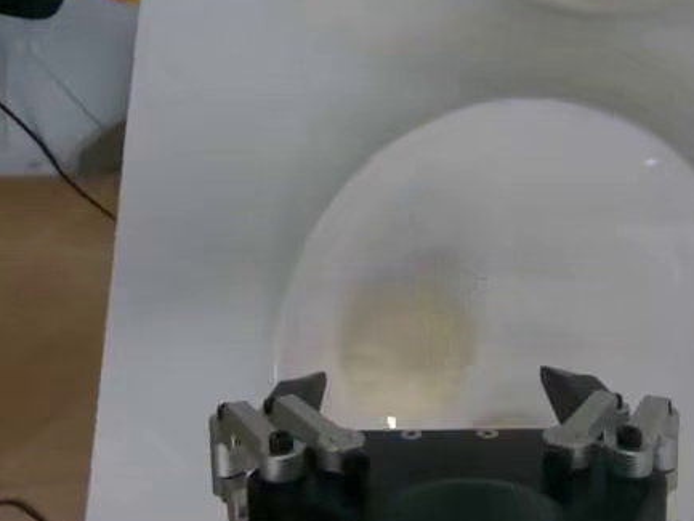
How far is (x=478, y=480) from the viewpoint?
0.450 ft

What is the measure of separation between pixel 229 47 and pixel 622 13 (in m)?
0.252

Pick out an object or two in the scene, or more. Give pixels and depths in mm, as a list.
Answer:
- white plate (617, 228): 324 mm
- white table (218, 148): 319 mm
- pale bun (407, 332): 323 mm

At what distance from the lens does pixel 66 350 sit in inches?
42.50

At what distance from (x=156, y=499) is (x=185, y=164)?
199mm

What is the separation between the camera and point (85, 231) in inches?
41.74

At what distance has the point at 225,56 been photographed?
1.038ft

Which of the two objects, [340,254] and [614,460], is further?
[340,254]

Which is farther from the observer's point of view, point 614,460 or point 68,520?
point 68,520

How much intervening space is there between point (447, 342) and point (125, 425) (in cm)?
19.7

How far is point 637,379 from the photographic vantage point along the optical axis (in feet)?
1.099

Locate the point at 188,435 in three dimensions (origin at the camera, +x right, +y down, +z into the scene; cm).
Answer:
(-9.3, 10.4, 32.7)

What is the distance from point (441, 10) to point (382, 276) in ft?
0.553

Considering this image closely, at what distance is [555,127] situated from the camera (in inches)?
12.01

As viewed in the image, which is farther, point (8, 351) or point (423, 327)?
point (8, 351)

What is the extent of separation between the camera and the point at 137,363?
323 mm

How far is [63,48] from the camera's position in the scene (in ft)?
2.569

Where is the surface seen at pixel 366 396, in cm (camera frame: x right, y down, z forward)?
(1.3, 8.3, 32.3)
